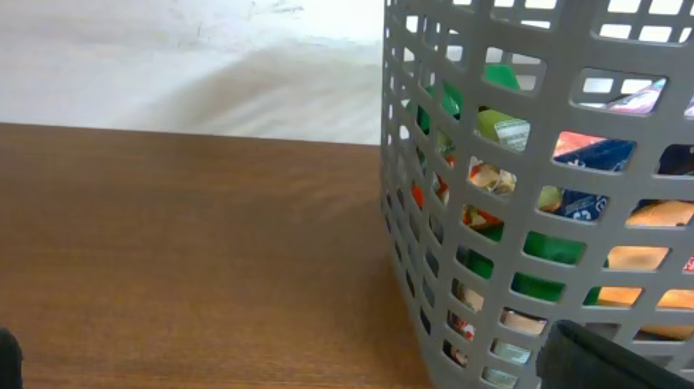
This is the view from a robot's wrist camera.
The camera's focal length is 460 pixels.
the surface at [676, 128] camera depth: 0.168 metres
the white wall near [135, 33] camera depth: 0.547 metres
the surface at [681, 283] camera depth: 0.207 metres
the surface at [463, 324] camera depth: 0.262 metres
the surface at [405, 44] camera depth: 0.289 metres
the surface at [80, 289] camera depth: 0.340 metres
